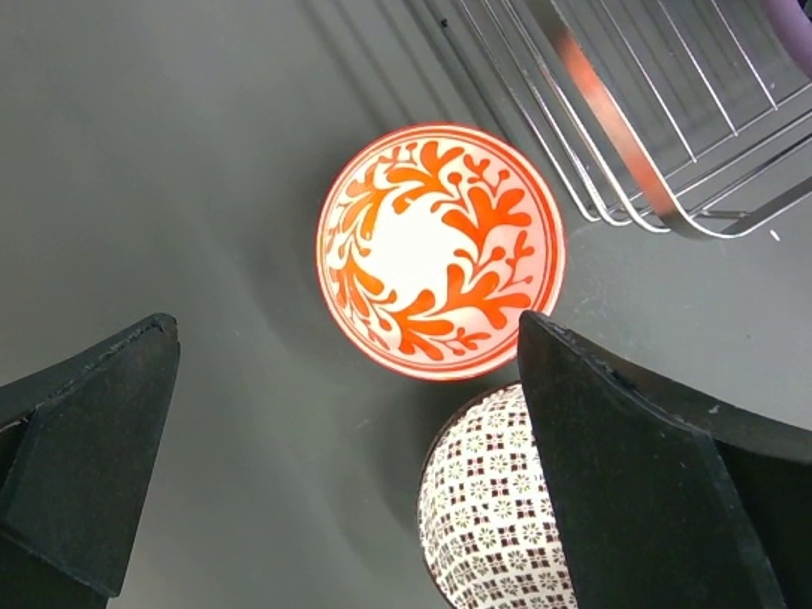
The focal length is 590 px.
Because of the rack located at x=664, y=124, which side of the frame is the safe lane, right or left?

left

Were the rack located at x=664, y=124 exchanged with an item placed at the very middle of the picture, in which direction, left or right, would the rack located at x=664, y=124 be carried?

left

